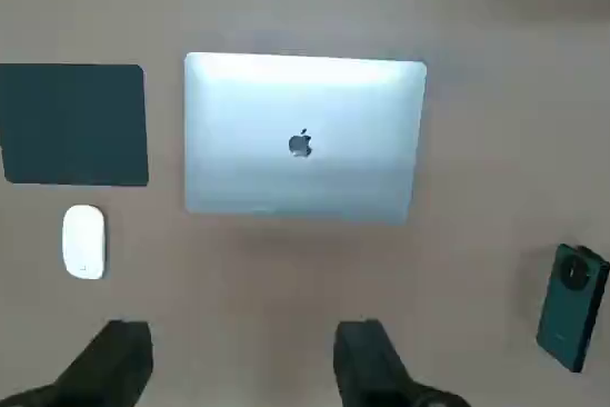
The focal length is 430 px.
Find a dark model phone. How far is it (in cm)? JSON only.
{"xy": [571, 307], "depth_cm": 56.5}
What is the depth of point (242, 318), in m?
0.64
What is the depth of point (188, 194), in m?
0.59
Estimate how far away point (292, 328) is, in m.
0.64
